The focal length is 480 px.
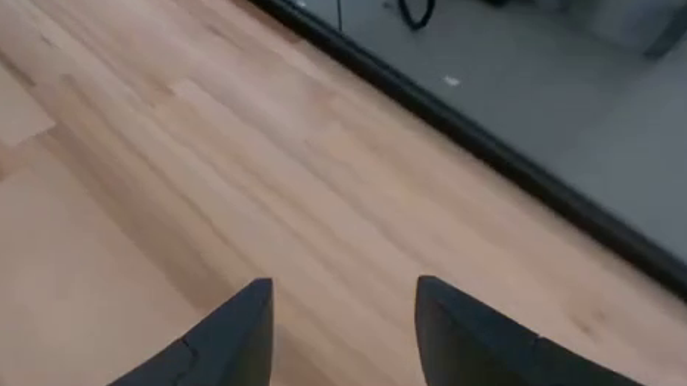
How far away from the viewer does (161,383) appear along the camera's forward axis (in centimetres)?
5.8

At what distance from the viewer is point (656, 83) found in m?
2.278

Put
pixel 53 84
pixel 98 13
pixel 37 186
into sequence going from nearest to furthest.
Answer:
1. pixel 37 186
2. pixel 53 84
3. pixel 98 13

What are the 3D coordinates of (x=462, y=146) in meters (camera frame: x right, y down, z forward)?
(0.109, -0.043, 0.459)

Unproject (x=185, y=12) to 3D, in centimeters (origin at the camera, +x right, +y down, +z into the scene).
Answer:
(-16.6, -18.8, 49.6)

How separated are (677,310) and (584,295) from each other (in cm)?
7.9

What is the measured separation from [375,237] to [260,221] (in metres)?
0.090

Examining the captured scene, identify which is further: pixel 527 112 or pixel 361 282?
pixel 527 112

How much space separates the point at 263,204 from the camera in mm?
371

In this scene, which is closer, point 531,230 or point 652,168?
point 531,230

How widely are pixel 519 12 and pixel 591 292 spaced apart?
2328 millimetres

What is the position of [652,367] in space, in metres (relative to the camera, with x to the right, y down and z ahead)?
(0.223, 0.127, 0.360)

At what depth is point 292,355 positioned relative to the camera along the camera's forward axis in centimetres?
30.3

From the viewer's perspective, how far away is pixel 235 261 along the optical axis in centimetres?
33.4

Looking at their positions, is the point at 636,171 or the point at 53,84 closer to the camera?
the point at 53,84

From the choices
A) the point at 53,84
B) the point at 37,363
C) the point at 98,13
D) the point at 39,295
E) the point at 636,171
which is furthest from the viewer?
the point at 636,171

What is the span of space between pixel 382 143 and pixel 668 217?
1730 mm

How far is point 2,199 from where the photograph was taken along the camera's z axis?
321 mm

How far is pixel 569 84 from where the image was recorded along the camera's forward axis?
2.133m

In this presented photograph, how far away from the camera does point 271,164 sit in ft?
1.302

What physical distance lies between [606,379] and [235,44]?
0.473 m

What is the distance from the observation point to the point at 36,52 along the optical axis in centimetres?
41.5

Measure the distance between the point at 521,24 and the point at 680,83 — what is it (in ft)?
2.468
